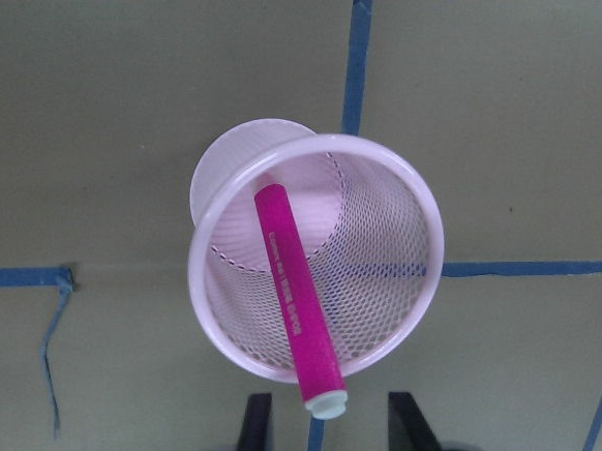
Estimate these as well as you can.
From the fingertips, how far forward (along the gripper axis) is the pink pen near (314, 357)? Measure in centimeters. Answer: 1.1 cm from the fingertips.
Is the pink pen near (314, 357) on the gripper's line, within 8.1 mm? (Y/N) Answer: N
